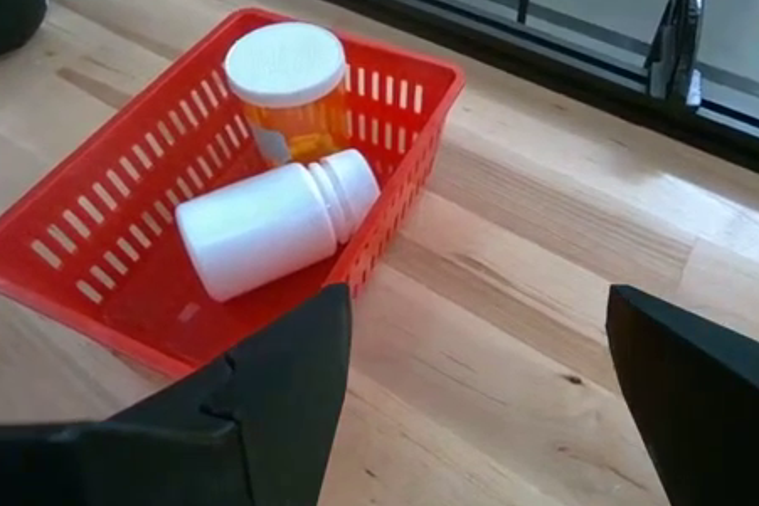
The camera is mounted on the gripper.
if the hand moves 4.4 cm straight ahead, does it still fall short of the white bottle
(Y/N)
=> Y
How far ahead along the tool axis is the red basket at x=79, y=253 from the TCP? Answer in a sentence.
=> The forward offset of the red basket from the gripper's fingertips along the tool axis is 8.4 cm.
Is the gripper to the left of the white bottle in the image? (Y/N)
=> N
Right or left: which way to slide the gripper toward the red basket? Answer in a sentence.
=> To bring the tool in line with the red basket, nudge it left.
